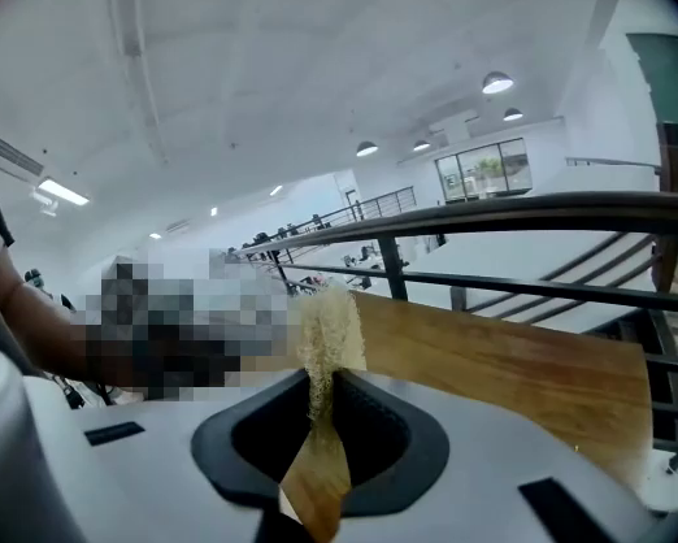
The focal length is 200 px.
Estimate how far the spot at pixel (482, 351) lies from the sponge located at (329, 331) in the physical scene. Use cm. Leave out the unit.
46

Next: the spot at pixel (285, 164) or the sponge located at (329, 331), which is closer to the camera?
sponge located at (329, 331)

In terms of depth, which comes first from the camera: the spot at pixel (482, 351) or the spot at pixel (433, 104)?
spot at pixel (482, 351)

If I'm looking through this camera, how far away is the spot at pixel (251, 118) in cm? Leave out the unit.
312

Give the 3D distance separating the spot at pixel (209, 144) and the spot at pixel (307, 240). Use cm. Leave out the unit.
393

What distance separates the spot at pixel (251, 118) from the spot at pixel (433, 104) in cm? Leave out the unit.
474

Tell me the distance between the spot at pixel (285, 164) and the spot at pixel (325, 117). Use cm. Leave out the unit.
150

